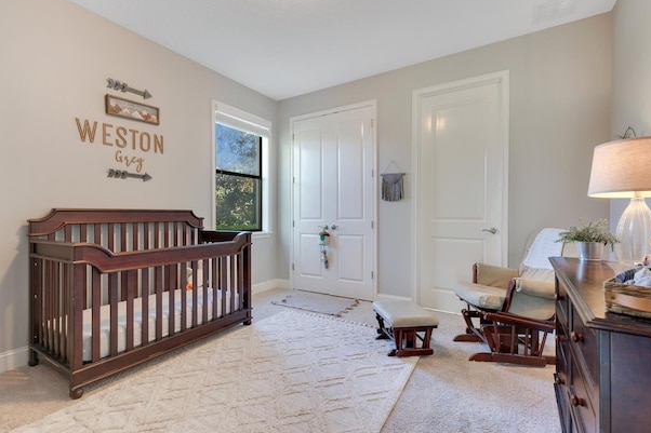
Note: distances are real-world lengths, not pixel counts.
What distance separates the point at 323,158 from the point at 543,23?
247cm

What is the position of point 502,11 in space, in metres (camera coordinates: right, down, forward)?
(1.40, -1.63, 2.40)

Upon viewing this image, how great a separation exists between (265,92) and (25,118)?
97.0 inches

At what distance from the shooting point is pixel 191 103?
3.18 metres

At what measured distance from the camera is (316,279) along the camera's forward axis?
404 cm

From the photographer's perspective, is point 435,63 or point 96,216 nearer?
point 96,216

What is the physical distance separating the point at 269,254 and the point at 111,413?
2735mm

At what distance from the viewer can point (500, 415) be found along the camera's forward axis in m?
1.56

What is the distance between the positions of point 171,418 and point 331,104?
11.3 feet

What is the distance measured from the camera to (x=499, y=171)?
9.42 ft

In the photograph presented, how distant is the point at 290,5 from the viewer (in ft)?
7.62

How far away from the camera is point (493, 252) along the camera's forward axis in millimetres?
2917

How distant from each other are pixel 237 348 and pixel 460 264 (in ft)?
7.32

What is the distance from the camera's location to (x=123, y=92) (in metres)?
2.62

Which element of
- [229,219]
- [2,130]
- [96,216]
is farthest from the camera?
[229,219]

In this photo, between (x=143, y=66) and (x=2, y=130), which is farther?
(x=143, y=66)

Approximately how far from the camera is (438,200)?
3197 mm

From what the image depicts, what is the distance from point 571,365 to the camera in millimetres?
1155

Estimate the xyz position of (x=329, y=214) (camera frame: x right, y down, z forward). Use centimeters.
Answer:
(5, -3, 391)

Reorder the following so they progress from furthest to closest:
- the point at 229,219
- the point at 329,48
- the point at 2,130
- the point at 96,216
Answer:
the point at 229,219
the point at 329,48
the point at 96,216
the point at 2,130

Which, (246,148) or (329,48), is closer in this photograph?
(329,48)

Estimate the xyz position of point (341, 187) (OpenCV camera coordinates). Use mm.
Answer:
(198, -364, 3810)

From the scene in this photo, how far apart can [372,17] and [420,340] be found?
8.72 ft
